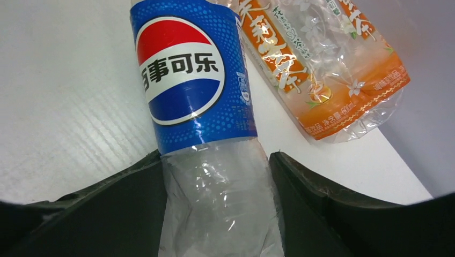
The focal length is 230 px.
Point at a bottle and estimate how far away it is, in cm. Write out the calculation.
Pixel: (225, 207)
Edge pixels: (157, 136), (254, 121)
Span in pixels = sqrt((254 - 157)**2 + (136 - 121)**2) = 98 px
Actual span ~ 5.0 cm
Depth = focal length * actual span / span in pixels = 230 * 5.0 / 98 = 11.7 cm
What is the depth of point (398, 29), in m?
0.160
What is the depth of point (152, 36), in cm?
10.9
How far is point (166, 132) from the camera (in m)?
0.111
